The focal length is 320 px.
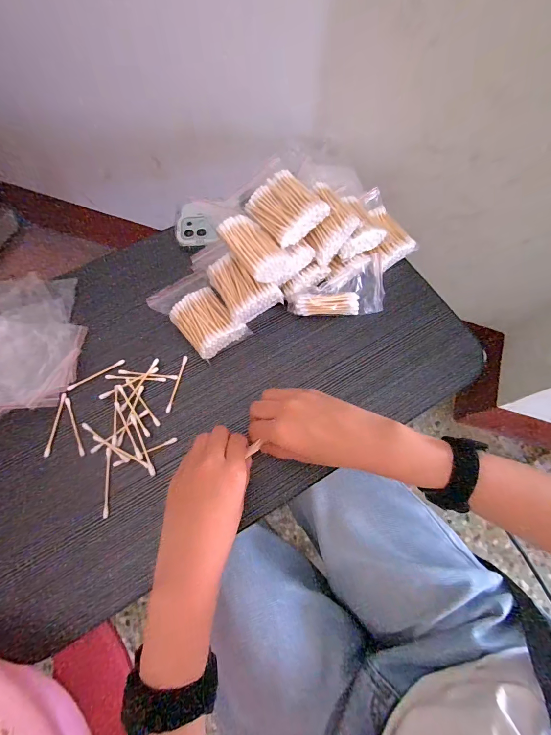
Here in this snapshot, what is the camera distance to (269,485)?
0.34 metres

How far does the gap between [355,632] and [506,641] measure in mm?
149

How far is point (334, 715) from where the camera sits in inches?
12.51

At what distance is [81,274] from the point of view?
1.390ft

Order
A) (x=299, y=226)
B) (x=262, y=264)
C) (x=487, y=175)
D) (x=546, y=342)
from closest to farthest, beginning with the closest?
(x=262, y=264)
(x=299, y=226)
(x=487, y=175)
(x=546, y=342)

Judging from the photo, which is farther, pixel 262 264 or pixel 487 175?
pixel 487 175

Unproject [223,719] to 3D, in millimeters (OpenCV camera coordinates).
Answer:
(-56, 379, 349)

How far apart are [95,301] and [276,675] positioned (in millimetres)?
466

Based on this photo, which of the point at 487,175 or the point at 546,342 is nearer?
the point at 487,175

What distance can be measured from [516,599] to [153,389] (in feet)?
1.55

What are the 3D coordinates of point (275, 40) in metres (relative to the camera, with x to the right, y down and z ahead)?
(0.000, -0.632, 0.626)

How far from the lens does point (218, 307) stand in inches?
14.91

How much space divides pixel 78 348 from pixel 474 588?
52.0 centimetres

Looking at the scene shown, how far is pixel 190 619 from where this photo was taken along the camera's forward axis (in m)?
0.24

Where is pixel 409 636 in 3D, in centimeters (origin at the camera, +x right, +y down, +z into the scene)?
(14.0, 28.2, 33.9)

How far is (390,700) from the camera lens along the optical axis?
1.059 feet

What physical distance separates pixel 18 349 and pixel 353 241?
16.16 inches

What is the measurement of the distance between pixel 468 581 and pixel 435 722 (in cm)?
12.2

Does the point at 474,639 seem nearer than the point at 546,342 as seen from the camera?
Yes

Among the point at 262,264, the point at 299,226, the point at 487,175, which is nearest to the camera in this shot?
the point at 262,264

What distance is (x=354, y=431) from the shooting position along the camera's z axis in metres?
0.27

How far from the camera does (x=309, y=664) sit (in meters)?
0.33

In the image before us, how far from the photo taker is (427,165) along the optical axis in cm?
50.4
